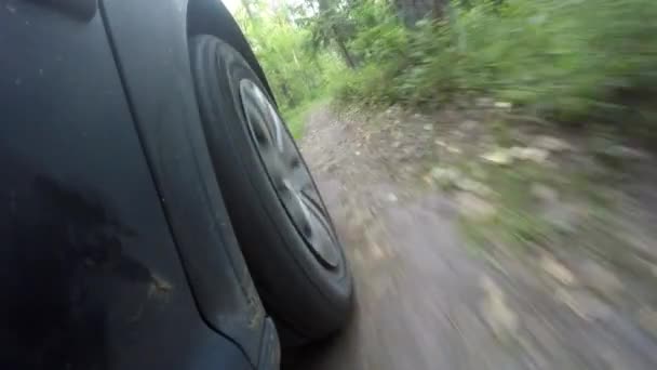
Query: Can you estimate how wide the front wheel actually is (centimeters)? No need to be exact. Answer in JSON.
Result: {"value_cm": 17}
Query: Need the front wheel's length. (in centimeters) No need to be exact. Answer in JSON.
Result: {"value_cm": 63}
